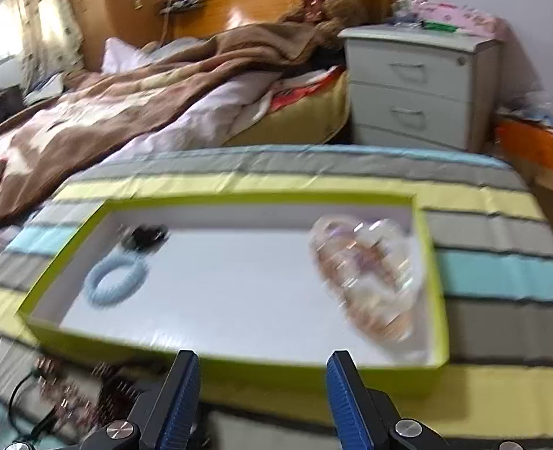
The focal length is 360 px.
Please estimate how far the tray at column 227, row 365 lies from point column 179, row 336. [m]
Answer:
Approx. 0.061m.
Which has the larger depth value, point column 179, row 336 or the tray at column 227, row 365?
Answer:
Point column 179, row 336.
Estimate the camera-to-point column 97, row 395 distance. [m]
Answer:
Approx. 0.182m.
